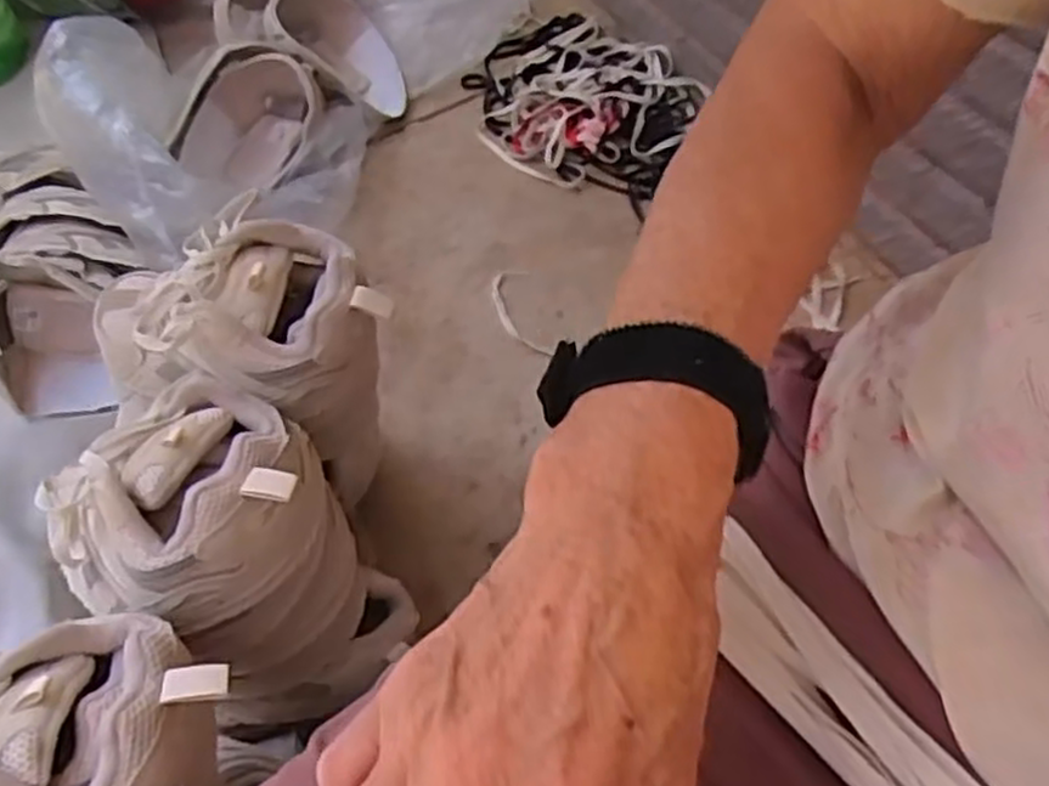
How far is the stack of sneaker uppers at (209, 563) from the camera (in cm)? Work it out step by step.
Edge pixels: (122, 421), (331, 714)
Physical span ~ 23.3 cm
Apparent span = sqrt((331 - 122)**2 + (714 - 421)**2) = 360 px
Focal length ~ 900 px
Depth = focal length * physical span / apparent span = 900 * 23.3 / 360 = 58.2 cm
